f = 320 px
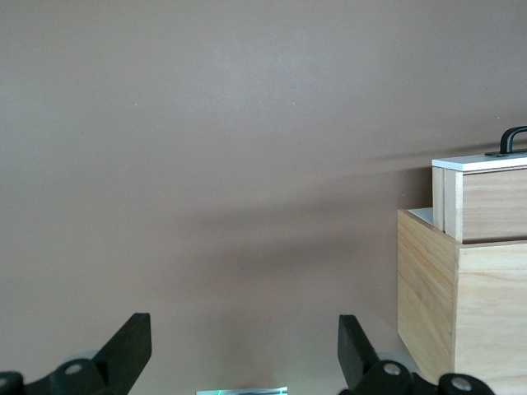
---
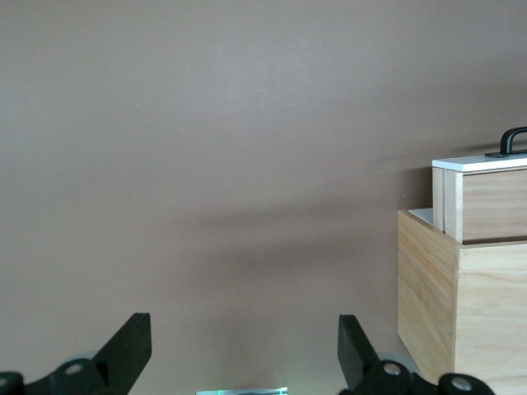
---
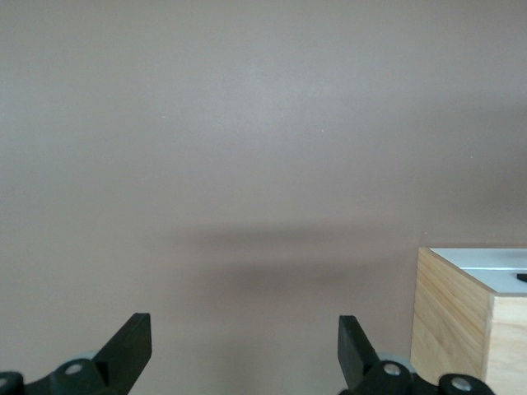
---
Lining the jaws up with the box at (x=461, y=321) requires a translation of 27.2 cm right and 12.2 cm down.
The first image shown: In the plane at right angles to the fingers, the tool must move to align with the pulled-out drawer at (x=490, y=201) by 32.6 cm right and 3.6 cm up.
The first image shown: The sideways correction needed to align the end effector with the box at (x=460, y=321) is 25.4 cm right.
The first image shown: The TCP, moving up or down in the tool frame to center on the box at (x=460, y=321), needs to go 10.9 cm down.
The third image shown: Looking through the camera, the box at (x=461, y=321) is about 42.4 cm away.
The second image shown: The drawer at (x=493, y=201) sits 43.9 cm from the gripper's fingertips.
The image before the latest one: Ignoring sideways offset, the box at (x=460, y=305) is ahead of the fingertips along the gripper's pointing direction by 22.4 cm.
